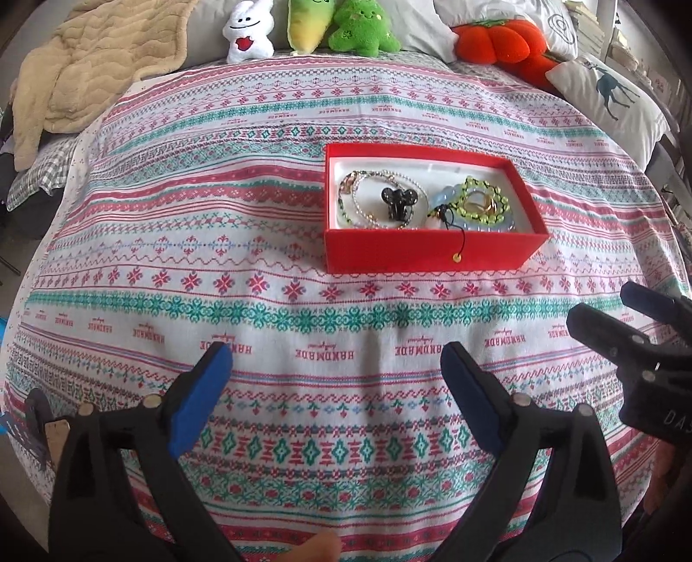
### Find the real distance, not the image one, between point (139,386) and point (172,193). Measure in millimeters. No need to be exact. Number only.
194

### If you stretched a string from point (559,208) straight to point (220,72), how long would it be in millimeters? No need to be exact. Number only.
565

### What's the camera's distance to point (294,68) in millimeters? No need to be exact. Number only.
340

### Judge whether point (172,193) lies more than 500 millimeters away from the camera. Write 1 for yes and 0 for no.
0

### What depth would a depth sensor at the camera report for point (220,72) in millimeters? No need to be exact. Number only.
338

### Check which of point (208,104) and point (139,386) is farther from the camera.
point (208,104)

